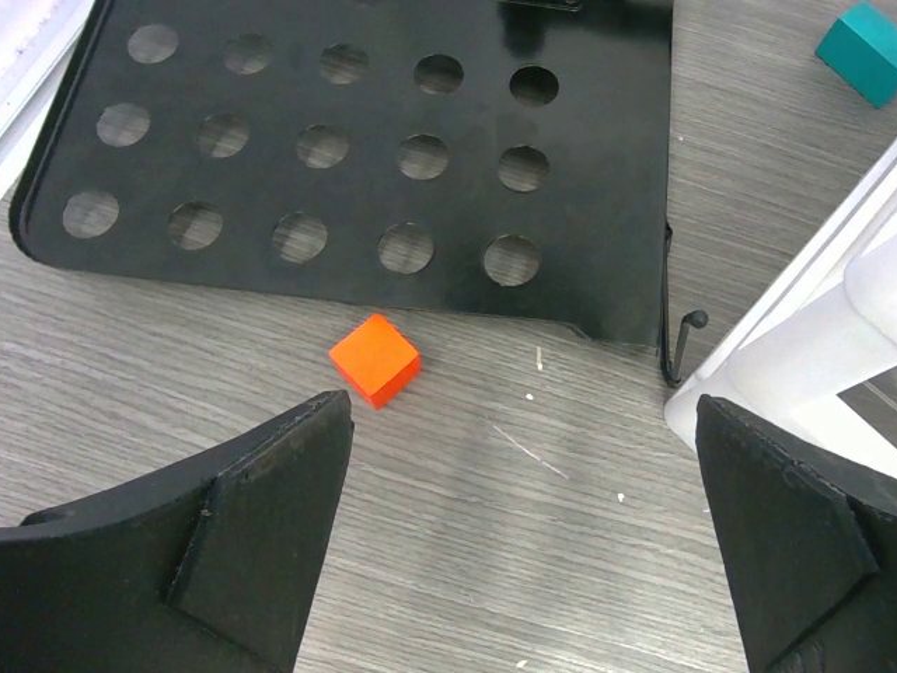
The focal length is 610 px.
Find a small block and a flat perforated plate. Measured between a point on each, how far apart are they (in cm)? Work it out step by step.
Small block: pixel (871, 52), depth ≈ 32.1 cm
Flat perforated plate: pixel (359, 168), depth ≈ 27.7 cm
Offset across the image ≈ 27.1 cm
Depth offset = 32.1 - 27.7 = 4.4 cm
Distance = √(offset across the image² + depth offset²) = √(27.1² + 4.4²) = 27.5 cm
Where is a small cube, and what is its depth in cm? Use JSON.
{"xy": [374, 359], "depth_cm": 23.1}
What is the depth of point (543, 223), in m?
0.277
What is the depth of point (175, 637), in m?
0.077
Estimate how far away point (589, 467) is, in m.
0.248
